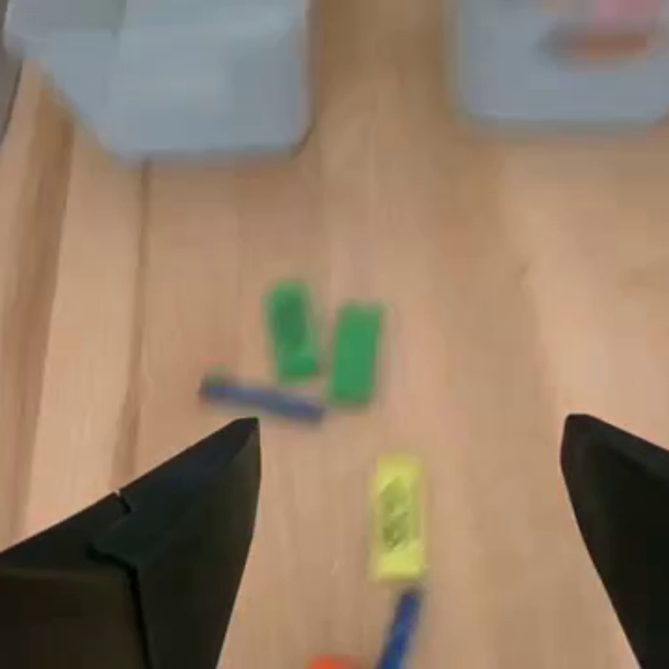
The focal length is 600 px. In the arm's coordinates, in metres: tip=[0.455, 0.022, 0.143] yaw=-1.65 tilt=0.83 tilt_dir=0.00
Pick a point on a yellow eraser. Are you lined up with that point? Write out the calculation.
Yellow eraser: at (396, 500)
Spot straight below the gripper: (411, 549)
Offset right in the image ≈ -0.005 m
Offset up in the image ≈ 0.019 m
Image right, in the arm's axes = (cos(yaw), sin(yaw)) = (cos(-1.65), sin(-1.65)) = (-0.079, -0.997)
Image up, in the arm's axes = (-sin(yaw), cos(yaw)) = (0.997, -0.079)
Move = offset right · image right + offset up · image up = -0.005 · (-0.079, -0.997) + 0.019 · (0.997, -0.079) = (0.019, 0.003) m
Goal = tip + move = (0.455, 0.022) + (0.019, 0.003) = (0.474, 0.025) m
Distance to move = √(0.019² + 0.003²) = 0.019 m
Lined up (within 0.02 m)? 0.019 < 0.02, so yes
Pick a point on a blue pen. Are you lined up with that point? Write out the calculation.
Blue pen: at (261, 394)
Spot straight below the gripper: (411, 549)
Offset right in the image ≈ -0.064 m
Offset up in the image ≈ 0.066 m
Image right, in the arm's axes = (cos(yaw), sin(yaw)) = (cos(-1.65), sin(-1.65)) = (-0.079, -0.997)
Image up, in the arm's axes = (-sin(yaw), cos(yaw)) = (0.997, -0.079)
Move = offset right · image right + offset up · image up = -0.064 · (-0.079, -0.997) + 0.066 · (0.997, -0.079) = (0.071, 0.059) m
Goal = tip + move = (0.455, 0.022) + (0.071, 0.059) = (0.526, 0.081) m
Distance to move = √(0.071² + 0.059²) = 0.092 m
Lined up (within 0.02 m)? 0.092 ≥ 0.02, so no
